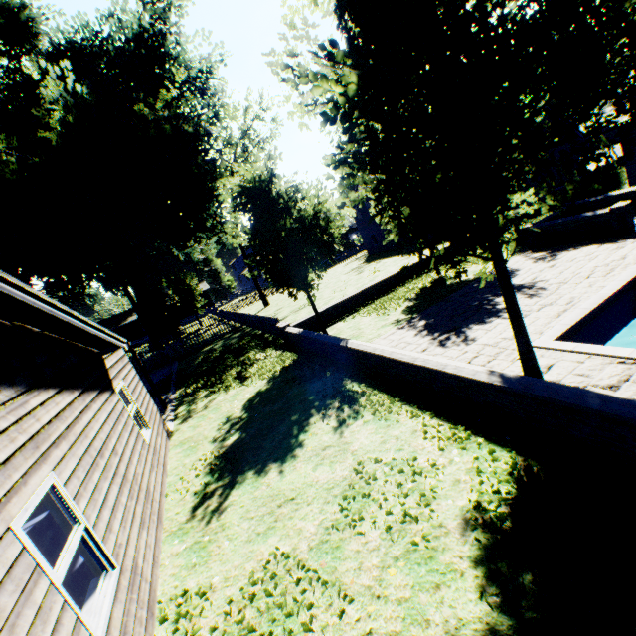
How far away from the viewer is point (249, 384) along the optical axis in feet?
40.1

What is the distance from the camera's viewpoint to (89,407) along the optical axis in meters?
5.71

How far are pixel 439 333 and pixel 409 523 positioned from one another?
20.6 ft

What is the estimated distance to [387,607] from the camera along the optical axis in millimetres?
3414

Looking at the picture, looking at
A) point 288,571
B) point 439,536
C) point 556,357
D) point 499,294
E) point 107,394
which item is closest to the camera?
point 439,536

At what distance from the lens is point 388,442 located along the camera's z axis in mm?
5887

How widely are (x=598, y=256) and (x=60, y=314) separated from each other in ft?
46.4

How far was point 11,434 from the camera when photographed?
3.49m

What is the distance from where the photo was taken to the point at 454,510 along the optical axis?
4.14 m

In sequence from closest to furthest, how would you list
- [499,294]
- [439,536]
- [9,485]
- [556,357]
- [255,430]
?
[9,485]
[439,536]
[556,357]
[255,430]
[499,294]

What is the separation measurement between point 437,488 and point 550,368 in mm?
3397

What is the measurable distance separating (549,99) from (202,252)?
7245 cm

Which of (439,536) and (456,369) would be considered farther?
(456,369)

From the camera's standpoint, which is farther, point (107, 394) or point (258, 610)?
point (107, 394)

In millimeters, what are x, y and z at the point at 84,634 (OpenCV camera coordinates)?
(-2267, 3079, 3094)

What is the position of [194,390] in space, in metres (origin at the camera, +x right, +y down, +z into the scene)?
(-5.61, 3.27, 14.41)

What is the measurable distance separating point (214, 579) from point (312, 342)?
8.31 meters

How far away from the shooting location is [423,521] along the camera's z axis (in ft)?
13.7

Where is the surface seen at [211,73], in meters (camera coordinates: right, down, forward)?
(-10.09, -23.15, 30.05)

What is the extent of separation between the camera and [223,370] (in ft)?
51.7

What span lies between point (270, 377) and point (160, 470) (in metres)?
4.96

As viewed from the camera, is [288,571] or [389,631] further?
[288,571]

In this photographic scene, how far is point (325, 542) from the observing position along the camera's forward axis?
4.46 meters
